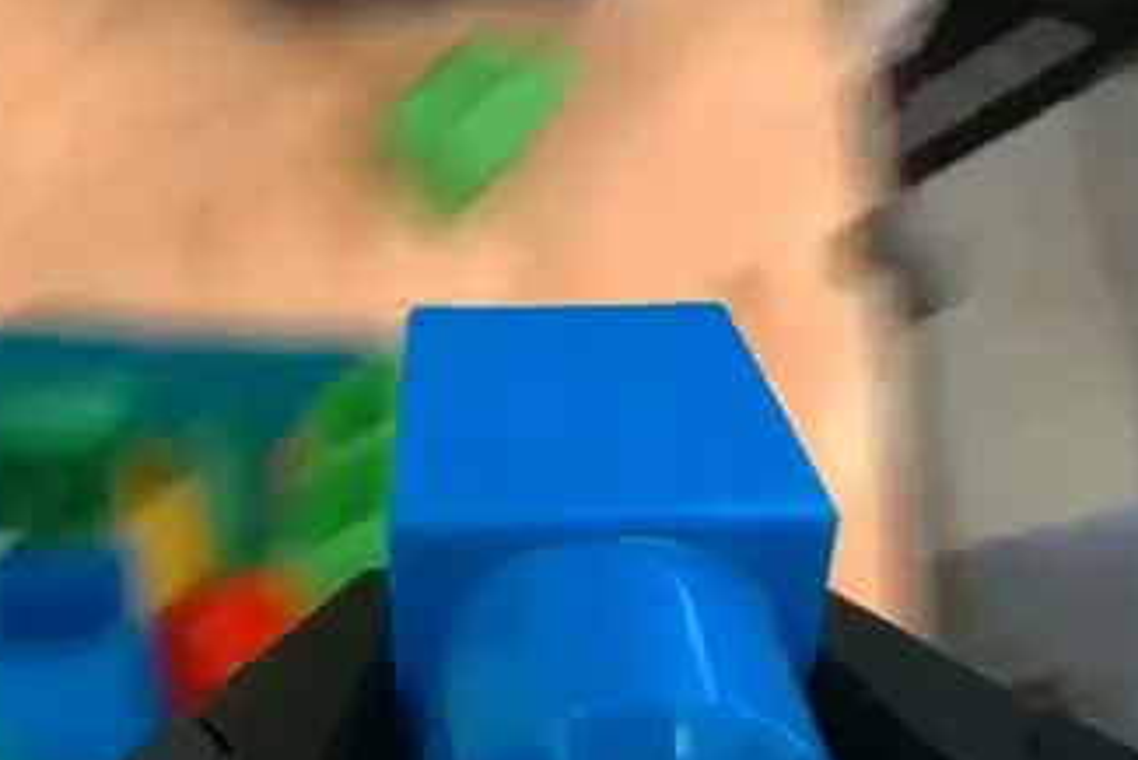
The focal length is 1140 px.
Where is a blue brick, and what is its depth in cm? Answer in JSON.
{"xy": [597, 607], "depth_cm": 7.9}
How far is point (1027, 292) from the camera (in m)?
1.993
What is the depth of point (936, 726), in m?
0.072
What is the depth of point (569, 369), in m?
0.105
